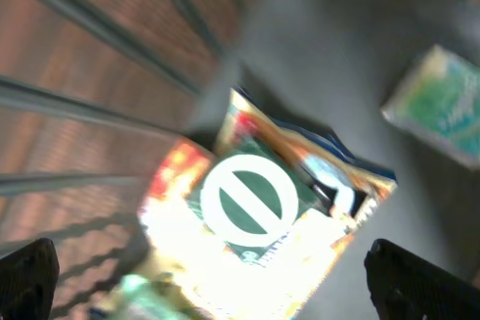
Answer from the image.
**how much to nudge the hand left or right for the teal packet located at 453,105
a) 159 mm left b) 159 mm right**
b)

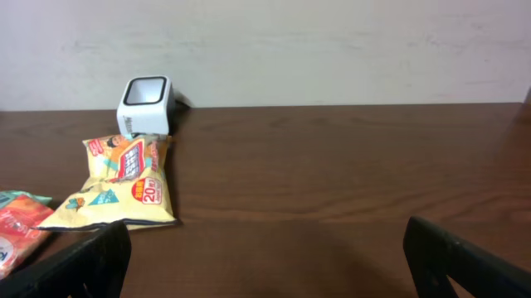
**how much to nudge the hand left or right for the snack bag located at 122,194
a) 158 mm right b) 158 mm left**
b)

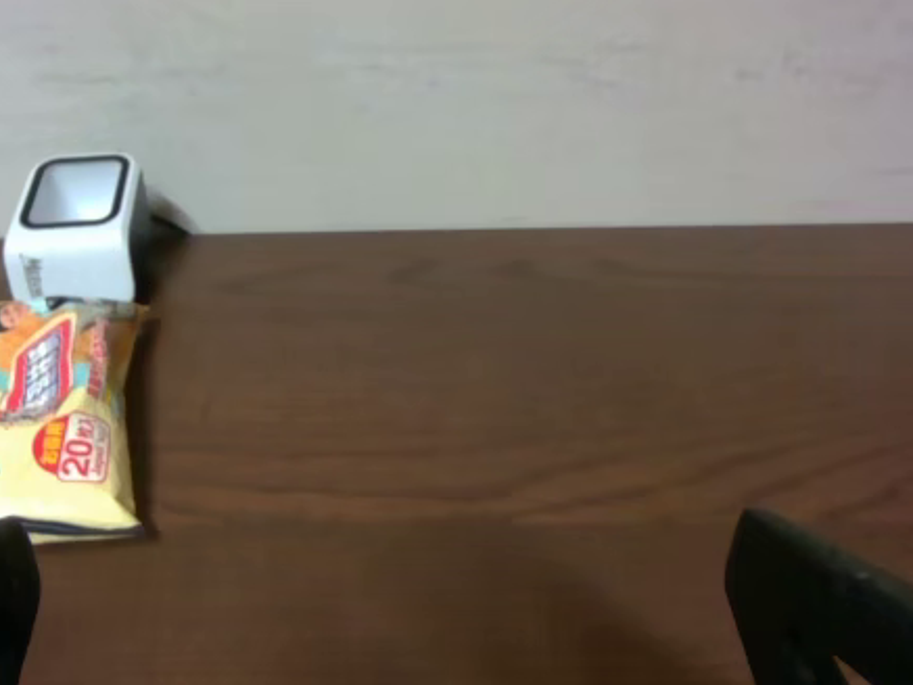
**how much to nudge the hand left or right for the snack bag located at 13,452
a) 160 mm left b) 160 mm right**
a)

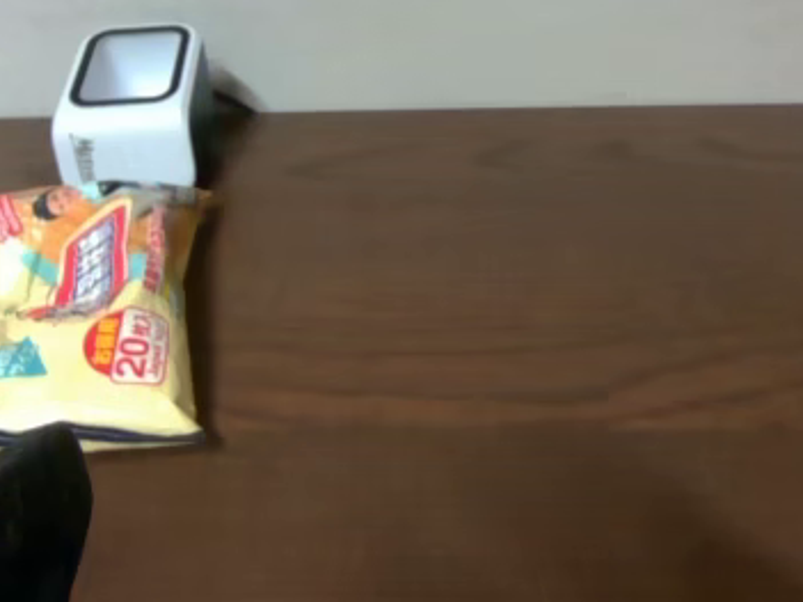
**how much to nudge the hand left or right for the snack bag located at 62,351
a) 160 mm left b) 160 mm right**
a)

